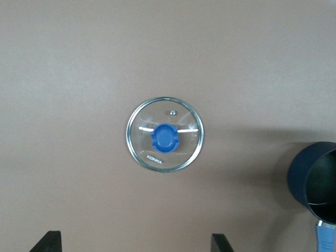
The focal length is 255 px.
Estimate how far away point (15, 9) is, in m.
0.54
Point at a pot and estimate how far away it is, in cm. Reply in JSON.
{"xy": [328, 183], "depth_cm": 58.4}
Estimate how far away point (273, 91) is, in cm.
55.9
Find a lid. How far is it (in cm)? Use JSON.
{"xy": [166, 134], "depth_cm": 52.3}
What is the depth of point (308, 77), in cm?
55.3
